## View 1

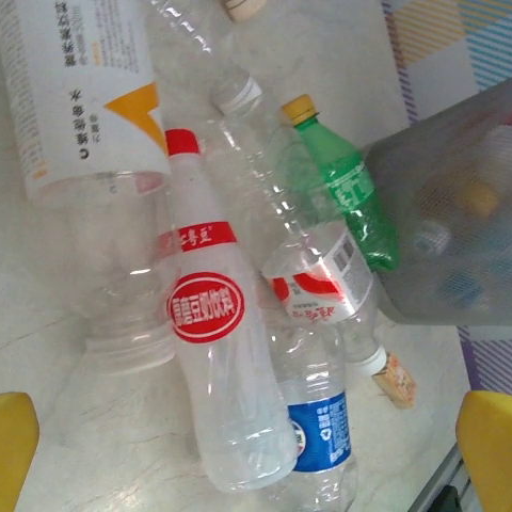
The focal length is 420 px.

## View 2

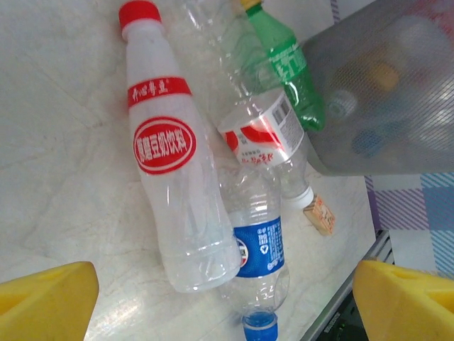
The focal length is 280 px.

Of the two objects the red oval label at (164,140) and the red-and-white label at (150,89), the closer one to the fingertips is the red oval label.
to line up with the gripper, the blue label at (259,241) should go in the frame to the left.
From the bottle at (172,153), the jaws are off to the right as seen in the photo.
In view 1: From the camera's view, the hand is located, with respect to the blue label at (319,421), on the left.
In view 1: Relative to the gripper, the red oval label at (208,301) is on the left.
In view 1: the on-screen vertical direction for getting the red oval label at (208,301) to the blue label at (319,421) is down
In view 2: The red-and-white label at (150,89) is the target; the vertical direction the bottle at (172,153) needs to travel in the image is up.
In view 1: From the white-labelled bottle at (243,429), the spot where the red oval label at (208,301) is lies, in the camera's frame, 18 millimeters left, 66 millimeters up and 4 millimeters forward.
